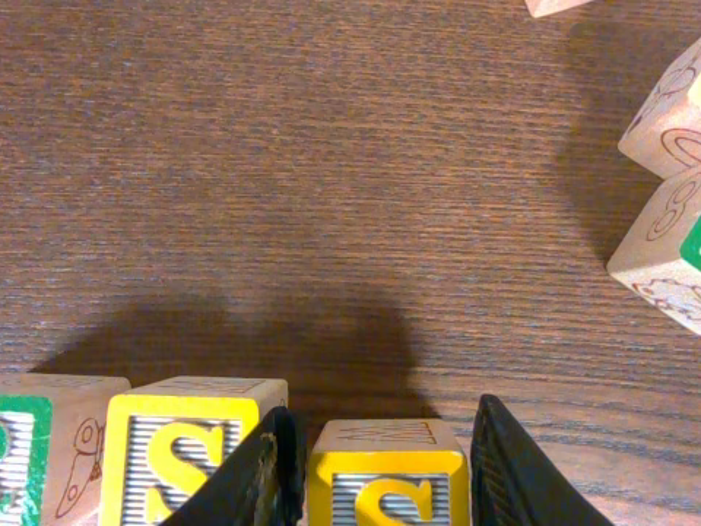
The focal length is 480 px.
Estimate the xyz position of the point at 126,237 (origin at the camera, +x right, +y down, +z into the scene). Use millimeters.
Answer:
(-60, -7, 130)

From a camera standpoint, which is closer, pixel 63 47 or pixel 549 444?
pixel 549 444

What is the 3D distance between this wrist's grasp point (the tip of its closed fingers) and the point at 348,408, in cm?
2.5

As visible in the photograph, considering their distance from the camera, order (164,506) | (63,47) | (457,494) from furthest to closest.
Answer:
(63,47), (164,506), (457,494)

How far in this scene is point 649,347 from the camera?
0.383ft

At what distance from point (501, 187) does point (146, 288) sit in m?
0.098

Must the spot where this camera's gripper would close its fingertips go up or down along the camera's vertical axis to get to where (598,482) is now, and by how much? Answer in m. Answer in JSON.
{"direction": "down", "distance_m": 0.020}

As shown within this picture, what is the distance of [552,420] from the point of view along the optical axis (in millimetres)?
116

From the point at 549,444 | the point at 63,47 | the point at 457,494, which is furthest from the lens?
the point at 63,47

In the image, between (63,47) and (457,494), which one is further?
(63,47)

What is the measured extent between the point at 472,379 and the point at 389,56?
9.1cm

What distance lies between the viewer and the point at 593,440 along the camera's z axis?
0.377ft

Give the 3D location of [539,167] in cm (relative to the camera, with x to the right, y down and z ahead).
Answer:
(5.1, -2.6, 12.5)

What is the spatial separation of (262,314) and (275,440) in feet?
0.165

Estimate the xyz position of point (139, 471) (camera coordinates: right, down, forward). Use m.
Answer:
(-0.040, 0.040, 0.092)

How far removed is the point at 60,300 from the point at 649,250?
14.7cm

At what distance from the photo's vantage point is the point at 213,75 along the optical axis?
13.5cm

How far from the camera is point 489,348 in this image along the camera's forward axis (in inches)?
4.71

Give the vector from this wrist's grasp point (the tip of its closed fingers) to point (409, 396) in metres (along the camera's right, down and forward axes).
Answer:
(0.012, 0.000, 0.024)

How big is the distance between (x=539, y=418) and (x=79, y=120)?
0.486 feet

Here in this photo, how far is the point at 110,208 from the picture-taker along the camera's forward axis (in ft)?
0.433

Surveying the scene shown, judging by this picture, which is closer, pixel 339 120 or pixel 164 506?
pixel 164 506

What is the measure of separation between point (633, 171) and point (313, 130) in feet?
0.285

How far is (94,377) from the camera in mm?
122

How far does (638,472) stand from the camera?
0.113 meters

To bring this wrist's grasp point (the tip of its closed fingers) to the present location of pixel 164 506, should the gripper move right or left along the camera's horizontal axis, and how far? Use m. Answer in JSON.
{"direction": "left", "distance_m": 0.039}

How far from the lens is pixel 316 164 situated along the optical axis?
5.11 inches
